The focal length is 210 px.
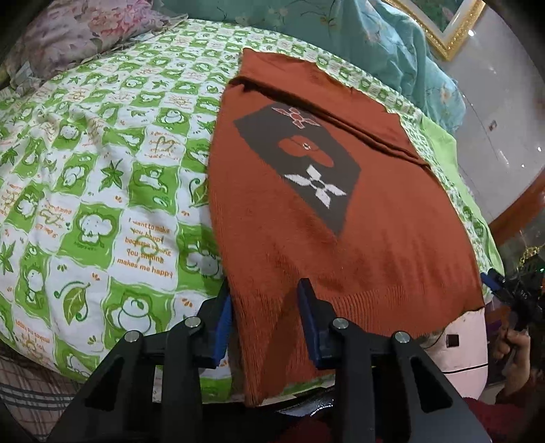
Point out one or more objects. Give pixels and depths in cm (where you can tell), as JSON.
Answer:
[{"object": "green-and-white patterned quilt", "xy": [102, 204], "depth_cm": 10.6}, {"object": "rust-orange knit sweater", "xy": [358, 218], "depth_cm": 19.3}, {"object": "floral pillow", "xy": [85, 30]}]

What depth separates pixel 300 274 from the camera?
0.438 ft

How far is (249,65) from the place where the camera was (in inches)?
11.29

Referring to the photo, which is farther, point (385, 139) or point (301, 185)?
point (385, 139)

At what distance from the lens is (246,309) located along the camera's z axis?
106mm

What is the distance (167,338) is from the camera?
6.4 cm

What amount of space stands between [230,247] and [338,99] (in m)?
0.462

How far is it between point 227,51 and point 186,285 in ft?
1.508

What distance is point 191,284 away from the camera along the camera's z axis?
0.109 metres

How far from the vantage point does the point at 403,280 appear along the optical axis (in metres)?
0.177

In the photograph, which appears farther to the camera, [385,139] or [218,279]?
[385,139]

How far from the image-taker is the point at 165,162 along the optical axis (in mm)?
143

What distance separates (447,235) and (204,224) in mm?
387

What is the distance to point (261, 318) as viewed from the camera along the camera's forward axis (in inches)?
4.25

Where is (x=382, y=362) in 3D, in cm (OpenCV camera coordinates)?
(4.5, 5.2, 6.2)

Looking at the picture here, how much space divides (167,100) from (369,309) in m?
0.294

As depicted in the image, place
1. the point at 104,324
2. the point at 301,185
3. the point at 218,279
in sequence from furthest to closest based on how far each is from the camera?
the point at 301,185 → the point at 218,279 → the point at 104,324

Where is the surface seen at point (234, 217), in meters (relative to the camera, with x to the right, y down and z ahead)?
(-0.022, -0.008, 0.135)
